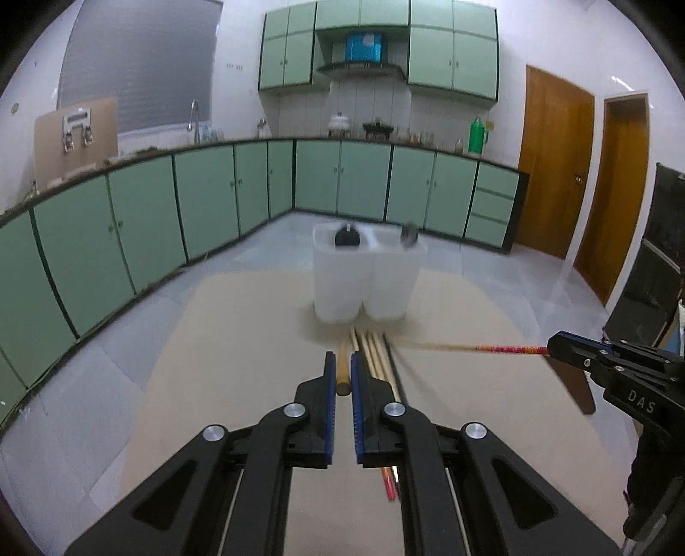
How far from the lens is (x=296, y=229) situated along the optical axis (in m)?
2.111

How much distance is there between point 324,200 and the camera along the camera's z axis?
2.398 m

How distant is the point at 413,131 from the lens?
218.1cm

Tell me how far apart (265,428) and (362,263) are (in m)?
0.275

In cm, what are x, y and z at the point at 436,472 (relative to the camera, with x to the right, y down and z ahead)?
(2.2, 4.3, 4.8)

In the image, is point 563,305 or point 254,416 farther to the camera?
point 563,305

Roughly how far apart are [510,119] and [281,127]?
2500 mm

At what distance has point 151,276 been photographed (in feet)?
3.961

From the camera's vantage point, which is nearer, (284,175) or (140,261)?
(140,261)

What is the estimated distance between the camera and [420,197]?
80.90 inches

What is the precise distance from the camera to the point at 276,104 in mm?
2409

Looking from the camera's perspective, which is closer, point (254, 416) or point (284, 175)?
point (254, 416)

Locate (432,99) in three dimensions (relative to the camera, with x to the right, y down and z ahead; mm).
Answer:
(879, -1867, 1940)

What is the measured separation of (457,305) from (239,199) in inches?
68.82

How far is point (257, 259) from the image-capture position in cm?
163.0

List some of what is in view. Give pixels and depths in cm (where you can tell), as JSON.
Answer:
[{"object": "plain wooden chopstick", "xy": [341, 371]}, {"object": "white two-compartment holder", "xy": [364, 279], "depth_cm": 34.8}, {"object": "beige table", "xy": [240, 351], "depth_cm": 32.2}]

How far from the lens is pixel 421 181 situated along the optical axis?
198.3 cm

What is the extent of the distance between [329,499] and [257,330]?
0.810 feet
